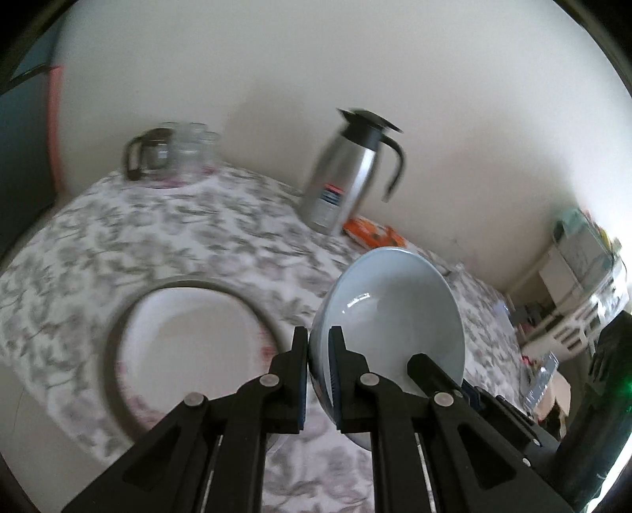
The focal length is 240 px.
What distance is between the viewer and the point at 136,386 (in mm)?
188

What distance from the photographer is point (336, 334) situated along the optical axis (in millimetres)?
110

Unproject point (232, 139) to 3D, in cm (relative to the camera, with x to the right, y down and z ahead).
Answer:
(-23.3, -37.4, 58.3)

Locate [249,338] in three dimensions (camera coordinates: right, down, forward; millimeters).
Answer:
(-77, 79, 273)

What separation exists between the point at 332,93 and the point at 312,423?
66.0 cm

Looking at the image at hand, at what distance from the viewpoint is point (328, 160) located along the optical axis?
0.446m

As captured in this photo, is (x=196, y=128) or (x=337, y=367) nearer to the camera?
(x=337, y=367)

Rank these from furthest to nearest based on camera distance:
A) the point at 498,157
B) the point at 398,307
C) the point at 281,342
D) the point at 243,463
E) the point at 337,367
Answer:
the point at 498,157, the point at 281,342, the point at 398,307, the point at 337,367, the point at 243,463

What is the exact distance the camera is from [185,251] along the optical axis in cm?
37.5

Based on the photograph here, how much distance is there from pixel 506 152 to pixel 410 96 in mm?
314

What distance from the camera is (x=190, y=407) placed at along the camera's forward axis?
6.0cm

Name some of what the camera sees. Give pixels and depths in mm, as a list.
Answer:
- pale blue bowl (395,316): 161 mm

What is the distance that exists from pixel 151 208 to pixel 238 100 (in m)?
0.365

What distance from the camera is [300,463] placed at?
228 millimetres

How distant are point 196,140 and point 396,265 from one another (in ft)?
1.802

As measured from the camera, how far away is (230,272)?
1.255ft

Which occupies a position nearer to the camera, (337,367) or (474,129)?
(337,367)

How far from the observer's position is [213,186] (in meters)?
0.521
